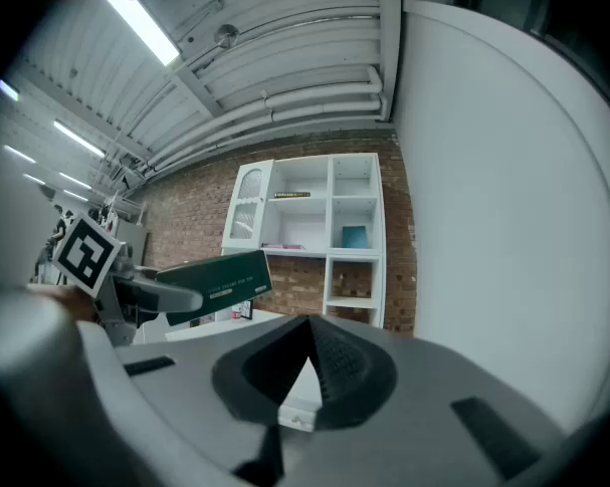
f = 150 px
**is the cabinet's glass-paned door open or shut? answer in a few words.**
it's open

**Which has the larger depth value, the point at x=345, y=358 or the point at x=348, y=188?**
point at x=348, y=188

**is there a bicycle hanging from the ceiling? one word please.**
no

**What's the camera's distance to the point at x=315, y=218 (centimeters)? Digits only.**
110.3

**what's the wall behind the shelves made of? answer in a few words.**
brick

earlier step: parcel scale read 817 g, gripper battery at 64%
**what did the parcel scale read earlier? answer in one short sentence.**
the parcel scale read 817 g.

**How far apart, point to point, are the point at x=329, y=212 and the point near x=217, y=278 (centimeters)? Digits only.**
72.3

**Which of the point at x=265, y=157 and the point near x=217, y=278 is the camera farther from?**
point at x=265, y=157

